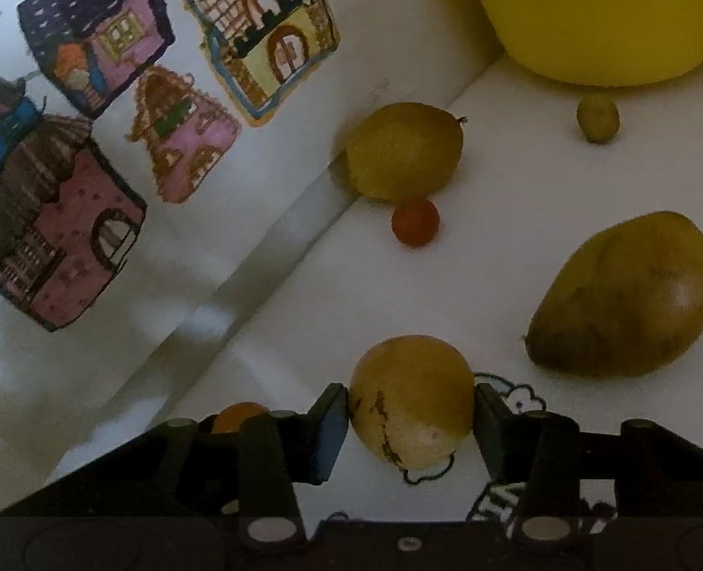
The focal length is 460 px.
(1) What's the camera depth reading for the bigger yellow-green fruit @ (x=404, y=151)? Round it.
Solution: Estimated at 0.23 m.
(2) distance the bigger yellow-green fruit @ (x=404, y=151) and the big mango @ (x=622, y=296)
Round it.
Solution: Close to 0.14 m.
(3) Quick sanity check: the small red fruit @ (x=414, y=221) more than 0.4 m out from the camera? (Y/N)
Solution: N
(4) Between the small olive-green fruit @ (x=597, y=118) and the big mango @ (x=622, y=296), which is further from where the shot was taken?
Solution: My answer is the small olive-green fruit.
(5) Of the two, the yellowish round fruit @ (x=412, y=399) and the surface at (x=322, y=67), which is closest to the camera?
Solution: The yellowish round fruit @ (x=412, y=399), it seems.
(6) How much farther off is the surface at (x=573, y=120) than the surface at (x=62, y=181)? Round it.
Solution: The gap is 0.09 m.
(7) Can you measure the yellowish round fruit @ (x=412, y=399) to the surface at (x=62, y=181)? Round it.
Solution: They're about 0.16 m apart.
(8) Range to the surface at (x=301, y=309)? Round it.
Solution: I'd estimate 0.24 m.
